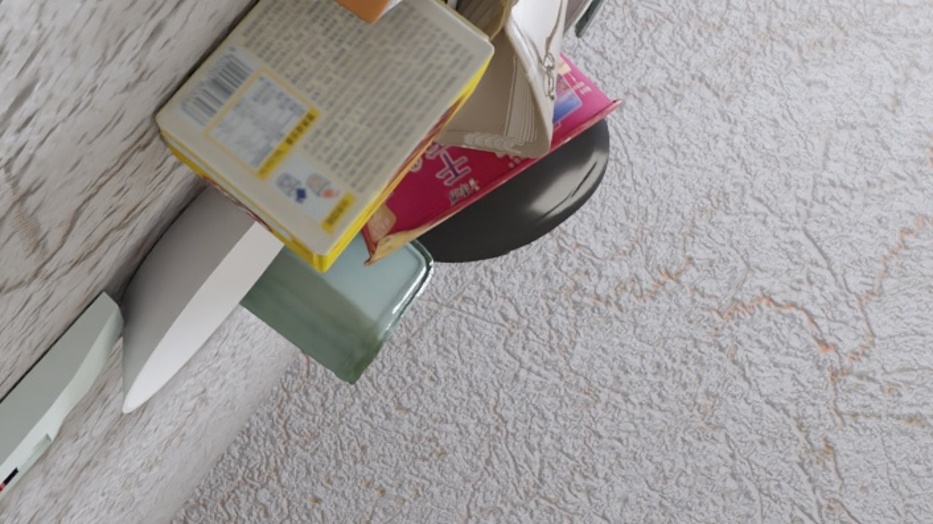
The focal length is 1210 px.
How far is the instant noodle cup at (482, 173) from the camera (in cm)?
71.0
